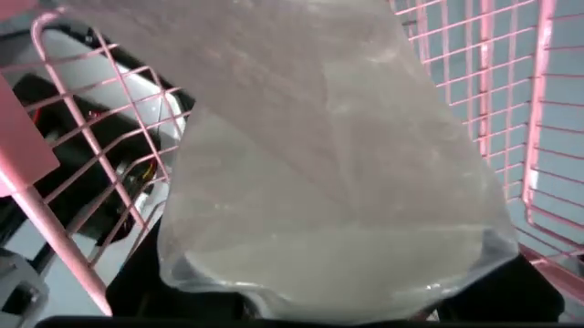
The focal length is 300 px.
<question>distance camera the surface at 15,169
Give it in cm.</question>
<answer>It's roughly 13.9cm from the lens.</answer>
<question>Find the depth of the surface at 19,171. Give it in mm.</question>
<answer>It's 141mm away.</answer>
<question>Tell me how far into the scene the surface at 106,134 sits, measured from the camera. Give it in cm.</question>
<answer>Estimated at 63.1cm.</answer>
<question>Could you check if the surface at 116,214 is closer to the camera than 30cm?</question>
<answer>No</answer>
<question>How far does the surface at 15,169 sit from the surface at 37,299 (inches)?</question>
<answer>Straight line: 22.2in.</answer>
